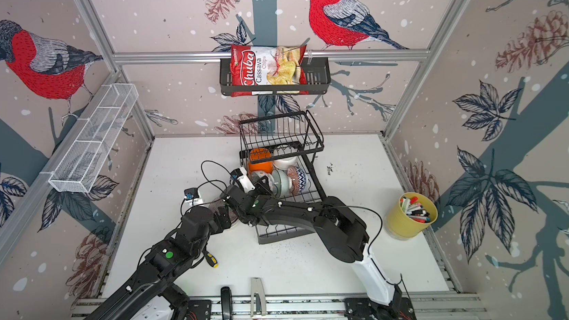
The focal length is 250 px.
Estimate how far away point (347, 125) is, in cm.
123.5
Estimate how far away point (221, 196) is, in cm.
75.8
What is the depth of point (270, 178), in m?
0.948
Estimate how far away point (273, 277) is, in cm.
81.5
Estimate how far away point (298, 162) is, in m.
1.101
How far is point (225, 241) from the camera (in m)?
0.901
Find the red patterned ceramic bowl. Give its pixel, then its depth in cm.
(298, 178), 93.2 cm
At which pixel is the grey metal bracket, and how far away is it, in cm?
(256, 284), 78.0 cm
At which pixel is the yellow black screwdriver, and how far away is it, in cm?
(210, 258), 83.5 cm
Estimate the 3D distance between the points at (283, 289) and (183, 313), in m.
0.309
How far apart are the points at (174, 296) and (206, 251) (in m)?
0.216
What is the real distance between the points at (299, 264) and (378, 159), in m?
0.619
